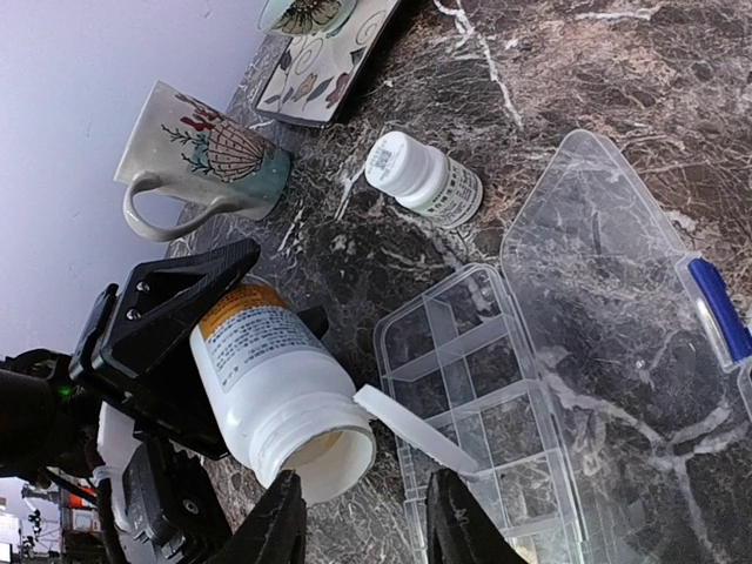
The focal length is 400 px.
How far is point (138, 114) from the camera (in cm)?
57.4
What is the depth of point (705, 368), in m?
0.093
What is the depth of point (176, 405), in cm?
17.1
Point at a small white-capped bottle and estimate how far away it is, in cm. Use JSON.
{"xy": [411, 170], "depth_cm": 15.3}
